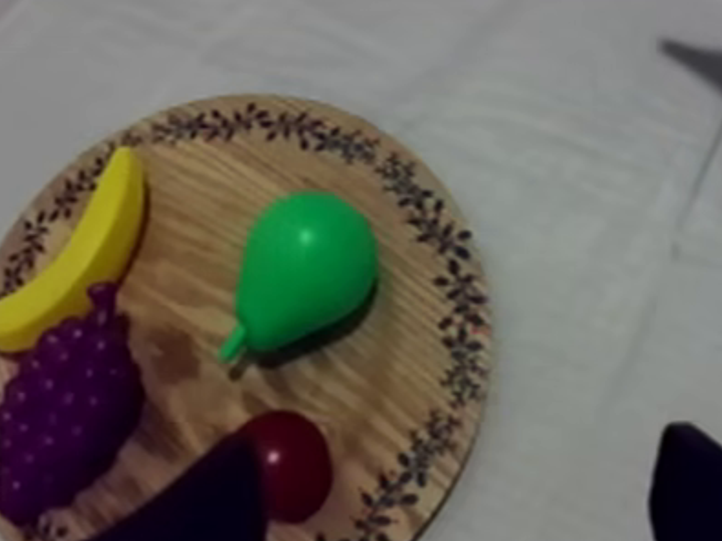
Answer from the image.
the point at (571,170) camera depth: 16.3 in
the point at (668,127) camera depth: 16.5 in
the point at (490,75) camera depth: 18.1 in
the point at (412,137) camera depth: 17.5 in
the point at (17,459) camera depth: 13.0 in
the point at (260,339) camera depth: 13.9 in
